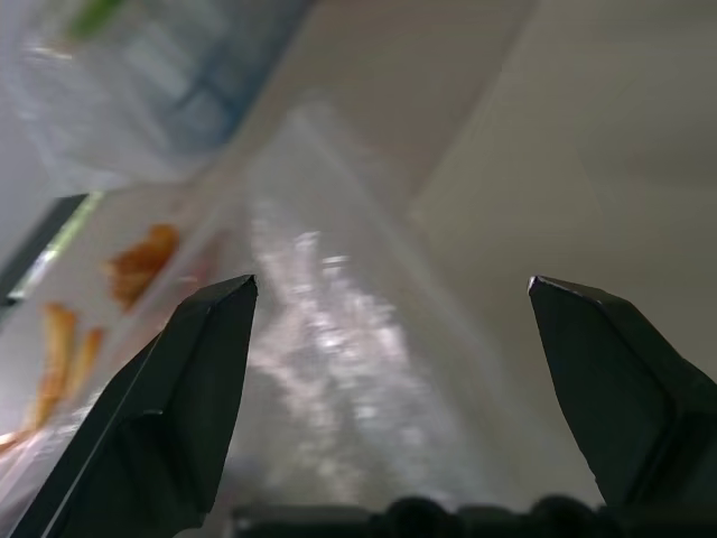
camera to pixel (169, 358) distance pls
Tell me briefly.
In camera coordinates, pixel (169, 358) has a depth of 66 mm.
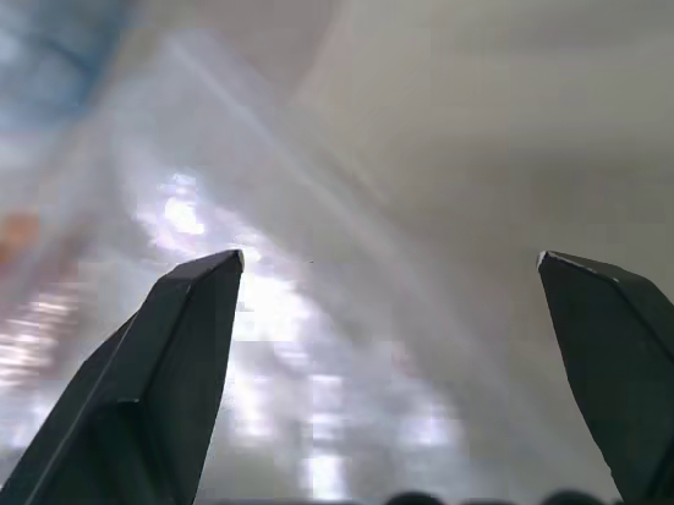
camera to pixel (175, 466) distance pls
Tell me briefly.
In camera coordinates, pixel (175, 466) has a depth of 68 mm.
